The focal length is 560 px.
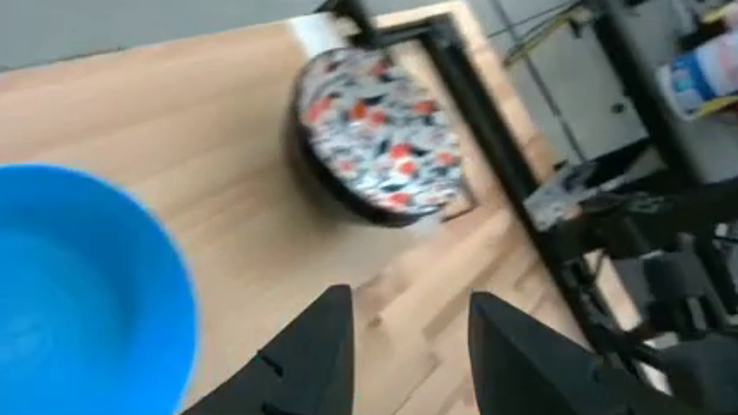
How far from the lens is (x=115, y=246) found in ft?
0.828

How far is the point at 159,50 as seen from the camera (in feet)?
1.163

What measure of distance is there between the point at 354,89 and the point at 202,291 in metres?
0.162

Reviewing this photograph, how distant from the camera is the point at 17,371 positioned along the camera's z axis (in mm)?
225

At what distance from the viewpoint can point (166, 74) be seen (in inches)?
13.84

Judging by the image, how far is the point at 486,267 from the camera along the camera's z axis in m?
0.729

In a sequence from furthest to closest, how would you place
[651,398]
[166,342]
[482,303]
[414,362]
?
[414,362]
[166,342]
[482,303]
[651,398]

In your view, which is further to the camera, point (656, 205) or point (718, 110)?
point (718, 110)

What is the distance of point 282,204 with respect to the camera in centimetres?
37.7

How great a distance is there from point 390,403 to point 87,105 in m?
0.396

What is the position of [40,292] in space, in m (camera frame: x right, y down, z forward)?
(-0.144, 0.038, 0.241)

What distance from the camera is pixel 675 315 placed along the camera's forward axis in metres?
0.454

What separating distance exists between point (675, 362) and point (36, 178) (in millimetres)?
410

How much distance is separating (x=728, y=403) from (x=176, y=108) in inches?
16.50

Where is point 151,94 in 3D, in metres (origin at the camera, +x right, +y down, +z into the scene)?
(-0.134, -0.069, 0.339)

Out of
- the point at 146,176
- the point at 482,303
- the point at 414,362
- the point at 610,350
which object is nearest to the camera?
the point at 482,303

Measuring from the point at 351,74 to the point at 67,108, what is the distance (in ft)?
0.553

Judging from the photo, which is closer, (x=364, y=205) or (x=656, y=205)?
(x=364, y=205)

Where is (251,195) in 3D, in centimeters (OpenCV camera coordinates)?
(-7.7, -0.8, 36.3)

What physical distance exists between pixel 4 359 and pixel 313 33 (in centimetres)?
31.7

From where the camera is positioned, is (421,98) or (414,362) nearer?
(421,98)

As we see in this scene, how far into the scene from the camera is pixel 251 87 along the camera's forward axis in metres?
0.390

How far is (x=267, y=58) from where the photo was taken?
0.407 metres
